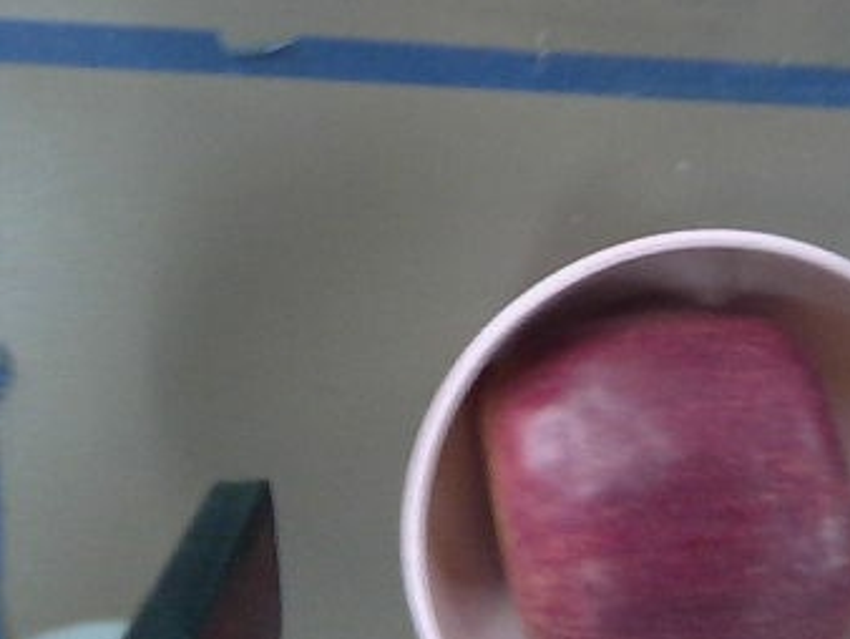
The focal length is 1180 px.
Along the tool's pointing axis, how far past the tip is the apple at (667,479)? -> about 5.4 cm
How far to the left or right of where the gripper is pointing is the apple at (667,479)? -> 1.0 cm to the right
